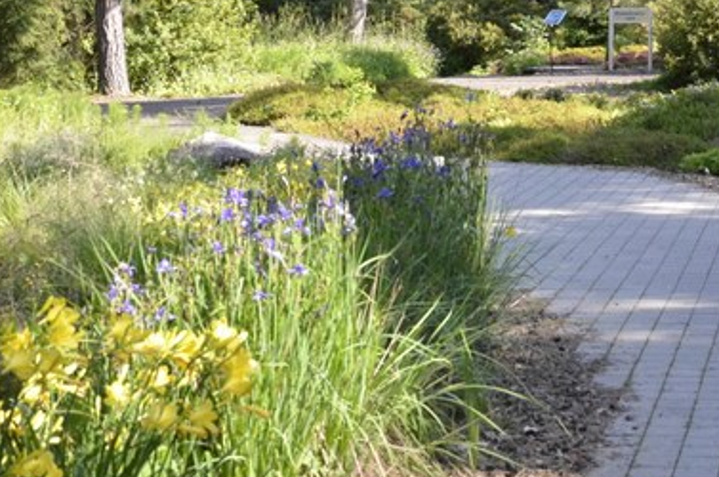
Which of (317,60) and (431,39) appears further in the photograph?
(431,39)

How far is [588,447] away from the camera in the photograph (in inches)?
230

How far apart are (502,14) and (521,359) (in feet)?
106

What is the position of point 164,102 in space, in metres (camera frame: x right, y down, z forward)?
(-3.48, -2.45, 26.74)

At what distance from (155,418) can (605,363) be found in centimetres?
424

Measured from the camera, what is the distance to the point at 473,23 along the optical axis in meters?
36.8

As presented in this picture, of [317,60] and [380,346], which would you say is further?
[317,60]

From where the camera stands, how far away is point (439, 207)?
23.1 feet

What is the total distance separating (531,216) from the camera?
12.1m

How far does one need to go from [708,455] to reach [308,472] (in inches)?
69.6

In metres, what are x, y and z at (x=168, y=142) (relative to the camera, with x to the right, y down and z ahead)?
(-1.39, -0.71, 10.91)

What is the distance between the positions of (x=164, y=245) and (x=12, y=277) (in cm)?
120

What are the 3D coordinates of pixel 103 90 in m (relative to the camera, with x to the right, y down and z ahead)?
(-4.85, -2.82, 28.45)

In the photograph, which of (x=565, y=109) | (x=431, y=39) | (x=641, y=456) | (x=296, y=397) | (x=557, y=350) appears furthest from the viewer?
(x=431, y=39)

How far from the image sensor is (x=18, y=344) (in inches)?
133

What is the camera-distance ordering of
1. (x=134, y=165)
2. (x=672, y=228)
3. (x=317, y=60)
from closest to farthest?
1. (x=134, y=165)
2. (x=672, y=228)
3. (x=317, y=60)

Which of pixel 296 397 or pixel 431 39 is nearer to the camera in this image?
pixel 296 397

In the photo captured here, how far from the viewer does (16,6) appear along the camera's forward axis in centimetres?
2852

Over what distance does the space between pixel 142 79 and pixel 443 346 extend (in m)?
25.1

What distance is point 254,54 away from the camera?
98.3 feet

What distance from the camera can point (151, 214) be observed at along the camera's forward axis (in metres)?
6.91

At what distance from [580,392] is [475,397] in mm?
887

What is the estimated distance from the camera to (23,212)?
309 inches
